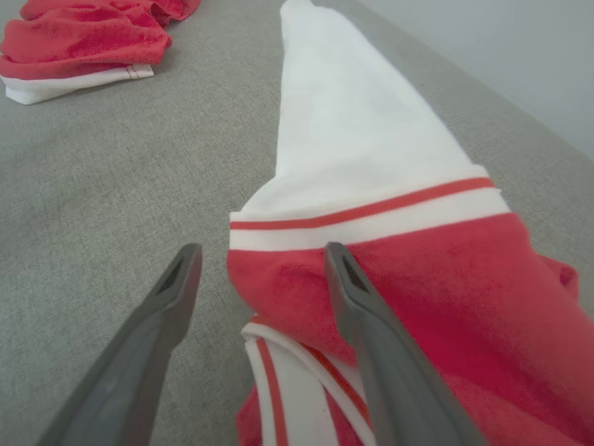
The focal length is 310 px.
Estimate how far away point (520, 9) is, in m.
0.326
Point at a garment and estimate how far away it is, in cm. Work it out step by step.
Location: (89, 38)
Edge pixels: (0, 48), (165, 48)
Size in the image = 165 − 0 = 165 px
True size ≈ 11.6 cm
Distance = focal length × true size ÷ size in the image = 310 × 11.6 ÷ 165 = 21.8 cm
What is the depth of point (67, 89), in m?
0.215
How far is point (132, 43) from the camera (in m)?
0.223
